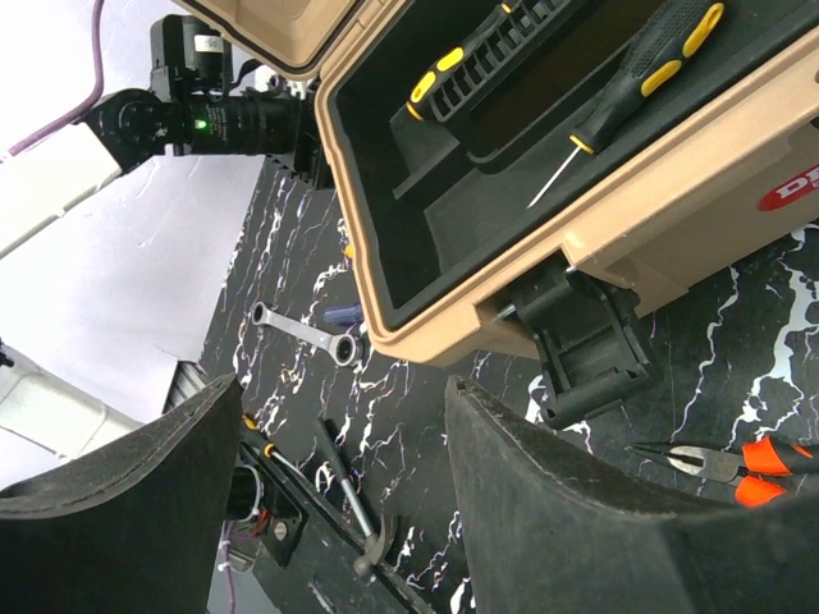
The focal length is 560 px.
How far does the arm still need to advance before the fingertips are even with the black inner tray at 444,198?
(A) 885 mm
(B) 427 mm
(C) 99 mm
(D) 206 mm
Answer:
(D) 206 mm
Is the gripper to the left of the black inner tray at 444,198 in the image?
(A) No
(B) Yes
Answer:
(B) Yes
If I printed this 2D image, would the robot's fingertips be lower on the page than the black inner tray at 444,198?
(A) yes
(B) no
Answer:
(A) yes
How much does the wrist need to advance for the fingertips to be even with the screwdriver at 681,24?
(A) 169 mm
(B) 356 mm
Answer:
(A) 169 mm
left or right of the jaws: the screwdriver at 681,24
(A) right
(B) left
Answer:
(A) right
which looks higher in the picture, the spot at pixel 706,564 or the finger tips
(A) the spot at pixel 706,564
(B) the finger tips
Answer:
(B) the finger tips
